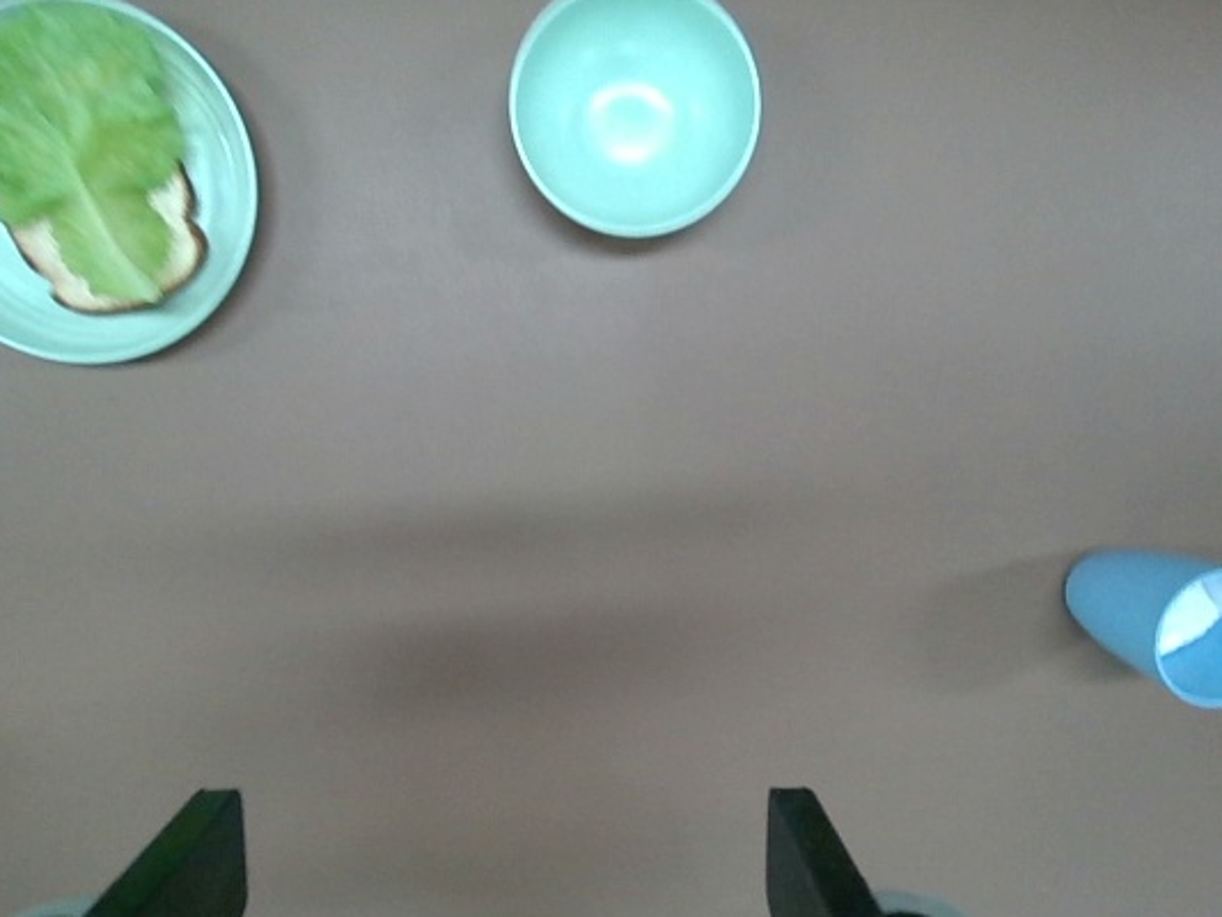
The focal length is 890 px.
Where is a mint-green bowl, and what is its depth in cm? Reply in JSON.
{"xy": [636, 85], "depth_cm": 50.7}
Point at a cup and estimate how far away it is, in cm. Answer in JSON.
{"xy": [1202, 624], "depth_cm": 53.6}
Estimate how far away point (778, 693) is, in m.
0.581
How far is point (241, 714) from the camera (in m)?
0.562
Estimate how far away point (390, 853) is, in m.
0.583
